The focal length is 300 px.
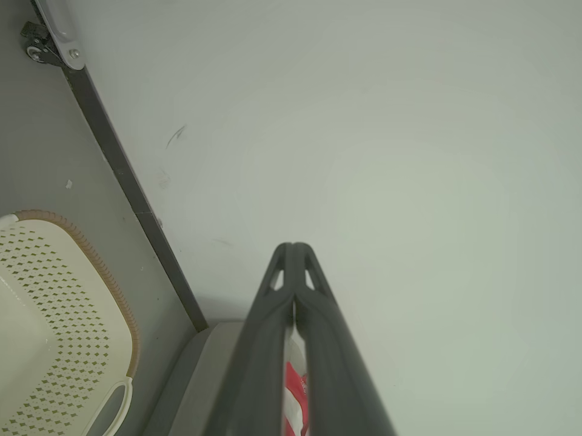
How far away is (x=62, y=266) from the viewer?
1.305 feet

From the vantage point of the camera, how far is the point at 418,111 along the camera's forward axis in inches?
19.70

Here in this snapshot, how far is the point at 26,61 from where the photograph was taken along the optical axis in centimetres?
48.8

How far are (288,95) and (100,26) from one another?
0.33 metres

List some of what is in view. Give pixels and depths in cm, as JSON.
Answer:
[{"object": "basket", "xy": [19, 327], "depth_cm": 42.7}]

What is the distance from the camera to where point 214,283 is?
79.2cm

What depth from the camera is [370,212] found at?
617 mm

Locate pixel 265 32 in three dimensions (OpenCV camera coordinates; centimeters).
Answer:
(-4.0, -29.0, 46.8)

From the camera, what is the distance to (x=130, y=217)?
0.69 m

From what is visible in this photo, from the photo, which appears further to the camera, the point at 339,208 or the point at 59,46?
the point at 339,208

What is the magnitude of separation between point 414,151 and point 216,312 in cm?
67.4

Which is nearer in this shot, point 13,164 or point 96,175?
point 13,164

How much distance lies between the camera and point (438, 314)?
715 mm

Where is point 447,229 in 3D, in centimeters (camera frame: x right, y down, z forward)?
(32.3, 2.3, 59.6)

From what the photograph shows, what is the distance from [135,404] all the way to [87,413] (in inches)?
12.01

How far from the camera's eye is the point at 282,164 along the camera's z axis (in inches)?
23.05

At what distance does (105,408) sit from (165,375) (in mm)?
385
